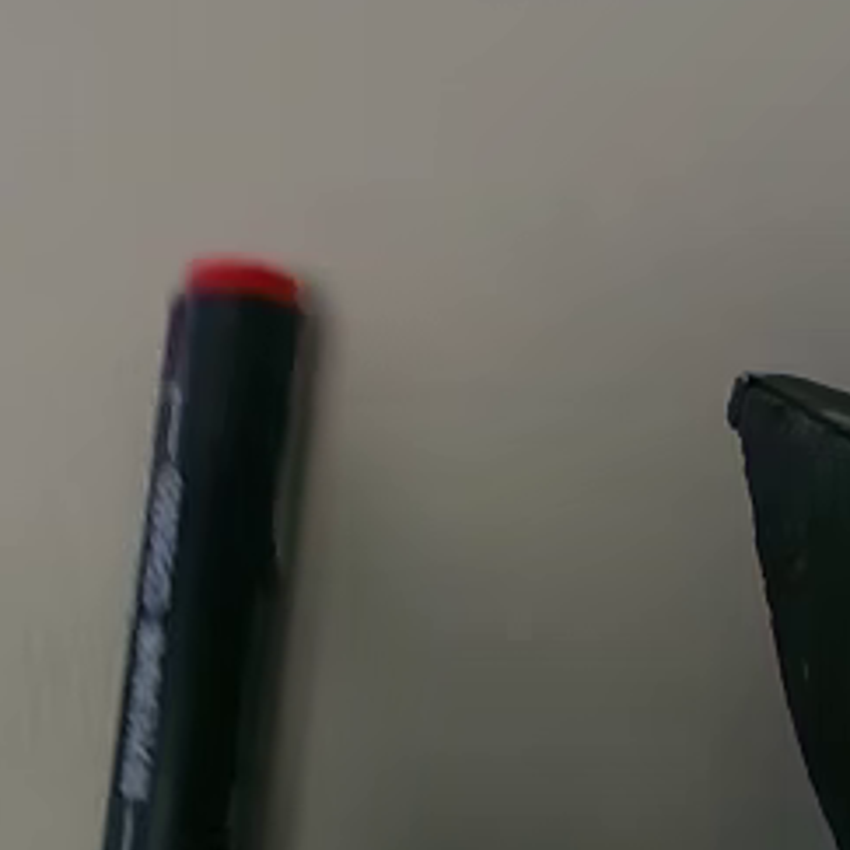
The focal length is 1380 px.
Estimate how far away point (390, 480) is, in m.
0.18
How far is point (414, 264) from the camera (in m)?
0.19
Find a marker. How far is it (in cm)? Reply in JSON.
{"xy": [204, 592], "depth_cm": 16.5}
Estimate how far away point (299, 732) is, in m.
0.17
